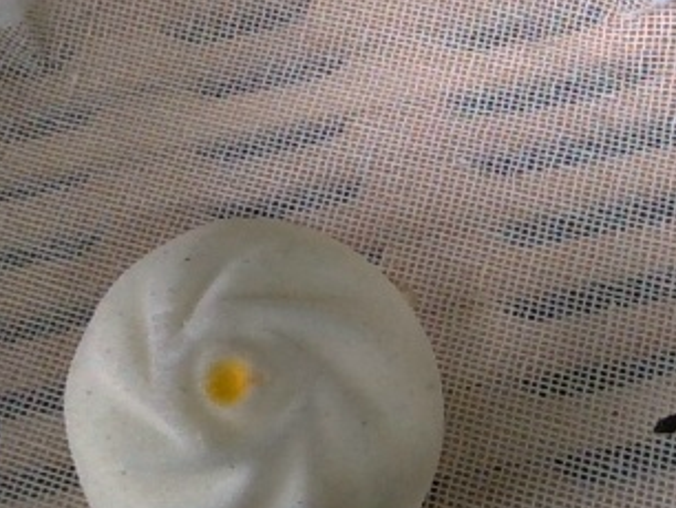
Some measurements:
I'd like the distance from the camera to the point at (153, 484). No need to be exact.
Relative to the camera, the point at (153, 484) sits at a depth of 0.12 m.

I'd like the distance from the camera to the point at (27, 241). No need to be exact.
Relative to the camera, the point at (27, 241) sits at a depth of 0.16 m.

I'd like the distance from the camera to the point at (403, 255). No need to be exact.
Relative to the camera, the point at (403, 255) sits at a depth of 0.16 m.

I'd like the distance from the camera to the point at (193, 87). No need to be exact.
Relative to the camera, the point at (193, 87) sits at a depth of 0.17 m.

